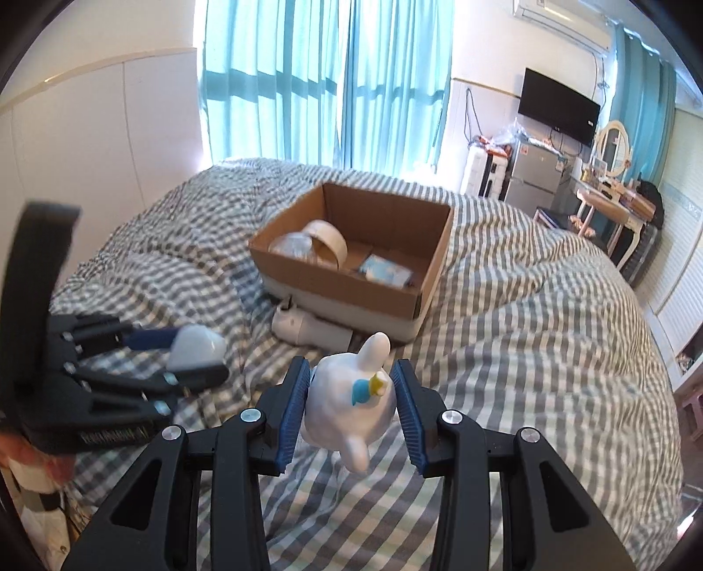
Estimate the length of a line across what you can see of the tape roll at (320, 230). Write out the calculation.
True span ≈ 7.3 cm
Edges: (310, 222), (346, 257)
Span in pixels = √((346 - 310)² + (257 - 222)²) = 50 px
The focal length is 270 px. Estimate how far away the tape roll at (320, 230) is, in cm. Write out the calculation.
Distance from the camera = focal length · true span / span in pixels = 270 · 7.3 / 50 = 39.4 cm
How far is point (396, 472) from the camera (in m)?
0.14
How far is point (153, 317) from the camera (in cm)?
24.6
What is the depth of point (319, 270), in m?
0.29
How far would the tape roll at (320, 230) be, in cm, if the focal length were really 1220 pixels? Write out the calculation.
Distance from the camera = focal length · true span / span in pixels = 1220 · 7.3 / 50 = 178.1 cm
